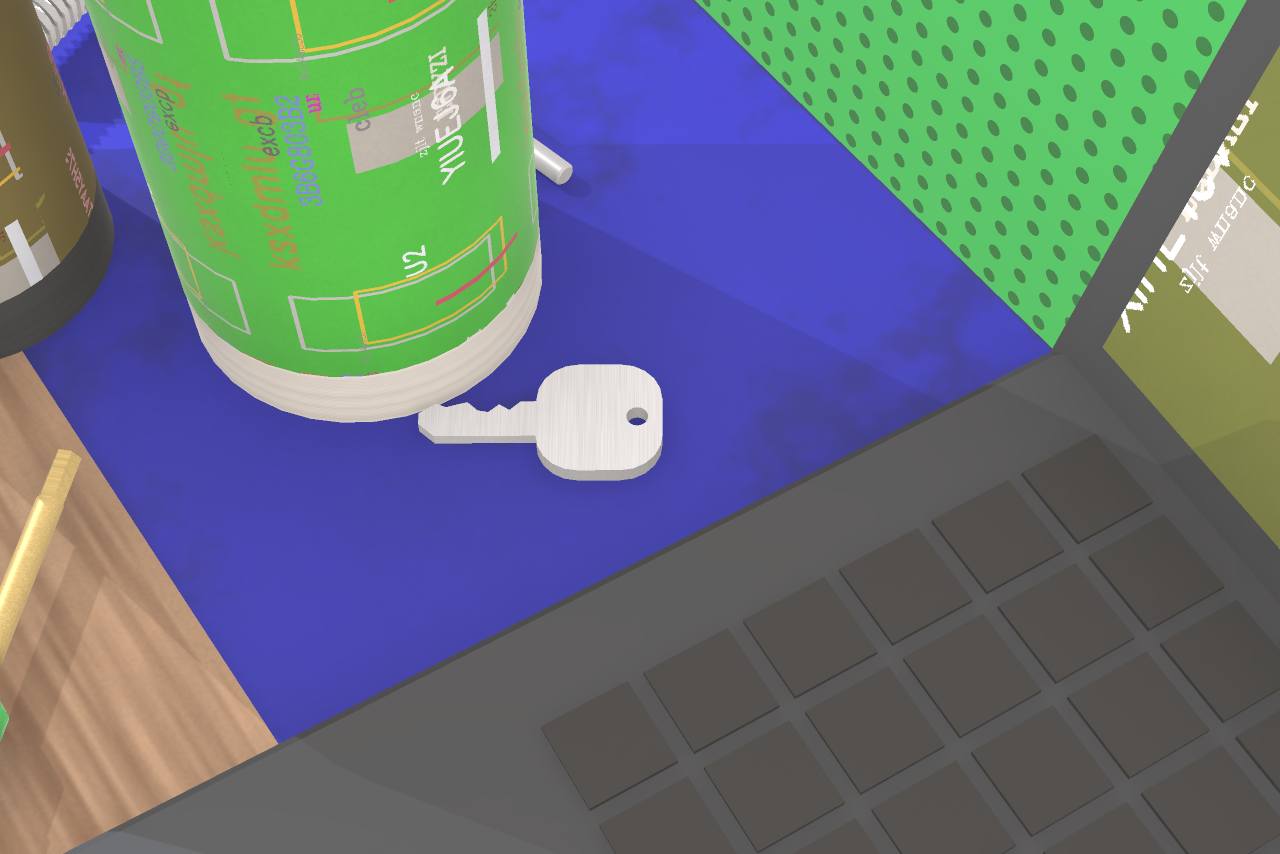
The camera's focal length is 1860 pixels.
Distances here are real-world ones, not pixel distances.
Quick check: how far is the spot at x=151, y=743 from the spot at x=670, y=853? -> 9.0 centimetres
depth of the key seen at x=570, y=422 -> 34.1 centimetres
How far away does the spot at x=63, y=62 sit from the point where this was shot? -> 39.6 centimetres
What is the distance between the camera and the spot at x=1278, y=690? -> 30.1 centimetres
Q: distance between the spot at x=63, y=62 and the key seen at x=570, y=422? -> 14.5 centimetres
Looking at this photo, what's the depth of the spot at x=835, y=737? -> 29.6 centimetres
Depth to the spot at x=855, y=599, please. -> 31.0 centimetres
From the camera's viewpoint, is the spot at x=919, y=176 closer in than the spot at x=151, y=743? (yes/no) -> No
